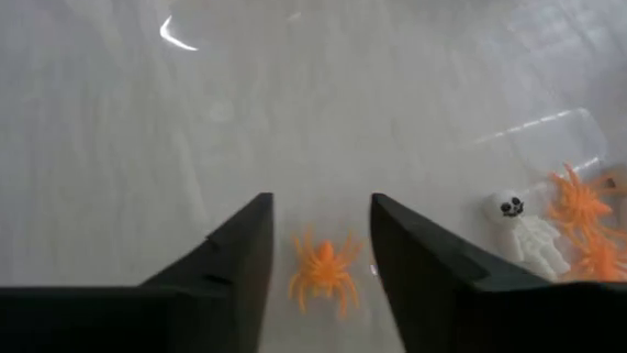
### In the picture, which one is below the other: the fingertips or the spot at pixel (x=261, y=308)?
The spot at pixel (x=261, y=308) appears below the fingertips in the picture.

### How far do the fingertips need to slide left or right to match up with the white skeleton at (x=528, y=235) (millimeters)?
Just about 73 mm right.

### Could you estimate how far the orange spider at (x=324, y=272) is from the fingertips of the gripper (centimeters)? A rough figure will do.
Around 3 cm, I'd say.

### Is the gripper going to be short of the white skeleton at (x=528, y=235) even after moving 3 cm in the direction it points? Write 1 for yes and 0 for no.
0

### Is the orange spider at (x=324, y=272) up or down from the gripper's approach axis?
You'd move down.

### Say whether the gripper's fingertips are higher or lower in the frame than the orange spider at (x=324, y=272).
In the frame, the gripper's fingertips appear higher than the orange spider at (x=324, y=272).

